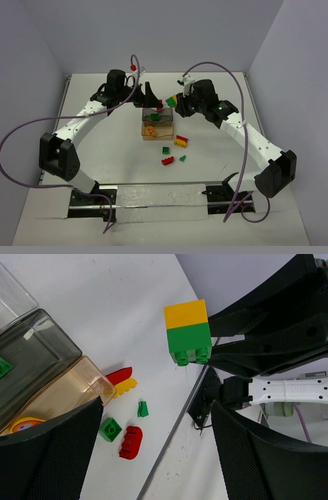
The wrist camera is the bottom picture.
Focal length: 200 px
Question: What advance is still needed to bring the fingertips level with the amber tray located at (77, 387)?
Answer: 0.127 m.

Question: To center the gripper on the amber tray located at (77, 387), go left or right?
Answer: My answer: left.

